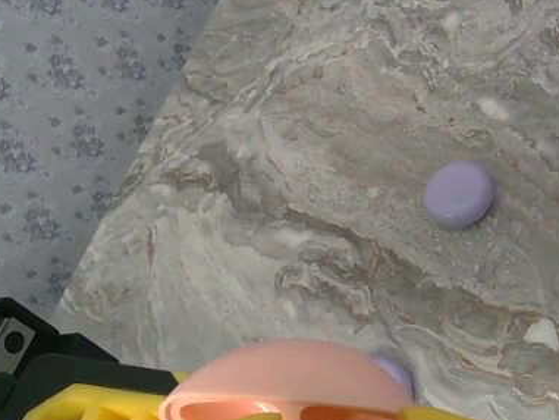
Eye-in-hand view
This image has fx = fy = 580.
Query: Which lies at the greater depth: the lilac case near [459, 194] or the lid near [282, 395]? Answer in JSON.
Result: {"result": "lilac case"}
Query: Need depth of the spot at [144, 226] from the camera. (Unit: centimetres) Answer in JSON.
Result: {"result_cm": 63.6}
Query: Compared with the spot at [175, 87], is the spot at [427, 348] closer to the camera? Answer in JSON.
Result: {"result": true}
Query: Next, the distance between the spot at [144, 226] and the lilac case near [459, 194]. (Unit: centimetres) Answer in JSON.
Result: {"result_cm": 36.6}
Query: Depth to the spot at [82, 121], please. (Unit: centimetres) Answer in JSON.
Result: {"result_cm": 72.4}
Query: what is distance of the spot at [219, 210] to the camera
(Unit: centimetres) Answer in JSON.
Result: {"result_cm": 57.2}
